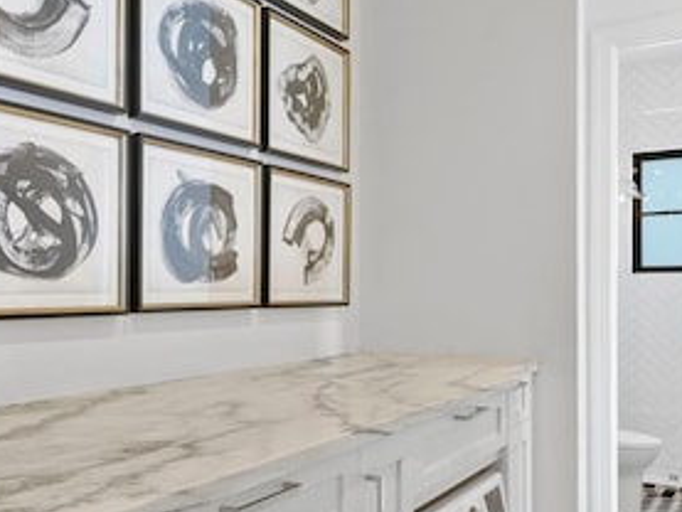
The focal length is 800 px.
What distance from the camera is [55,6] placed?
60.8 inches

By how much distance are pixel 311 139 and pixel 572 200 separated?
0.78 m

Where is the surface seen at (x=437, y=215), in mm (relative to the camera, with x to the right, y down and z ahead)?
(296, -128, 2623)

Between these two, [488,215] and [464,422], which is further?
[488,215]

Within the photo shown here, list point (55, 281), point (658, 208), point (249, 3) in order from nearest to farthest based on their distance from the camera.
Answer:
point (55, 281) → point (249, 3) → point (658, 208)

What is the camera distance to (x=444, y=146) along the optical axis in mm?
2620

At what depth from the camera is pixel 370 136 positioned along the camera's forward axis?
2746 mm

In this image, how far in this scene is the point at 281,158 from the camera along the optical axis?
2332mm

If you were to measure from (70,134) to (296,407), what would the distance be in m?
0.71

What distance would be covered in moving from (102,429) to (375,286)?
1565 millimetres

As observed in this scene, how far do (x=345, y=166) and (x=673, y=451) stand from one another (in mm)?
3148

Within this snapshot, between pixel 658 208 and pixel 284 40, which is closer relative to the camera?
pixel 284 40

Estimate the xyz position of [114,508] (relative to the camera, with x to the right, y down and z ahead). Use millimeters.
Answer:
(-238, 265, 810)

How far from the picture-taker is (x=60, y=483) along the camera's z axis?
89 cm

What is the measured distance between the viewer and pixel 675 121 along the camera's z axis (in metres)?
4.89

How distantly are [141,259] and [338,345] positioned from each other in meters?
1.01

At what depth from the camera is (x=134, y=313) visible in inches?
69.5

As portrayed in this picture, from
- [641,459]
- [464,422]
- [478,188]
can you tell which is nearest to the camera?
[464,422]

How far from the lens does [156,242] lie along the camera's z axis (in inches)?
71.6

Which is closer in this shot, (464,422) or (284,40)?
(464,422)

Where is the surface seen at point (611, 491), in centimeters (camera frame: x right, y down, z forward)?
(105, 93, 331)

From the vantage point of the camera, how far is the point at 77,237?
5.23 ft

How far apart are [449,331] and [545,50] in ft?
2.92
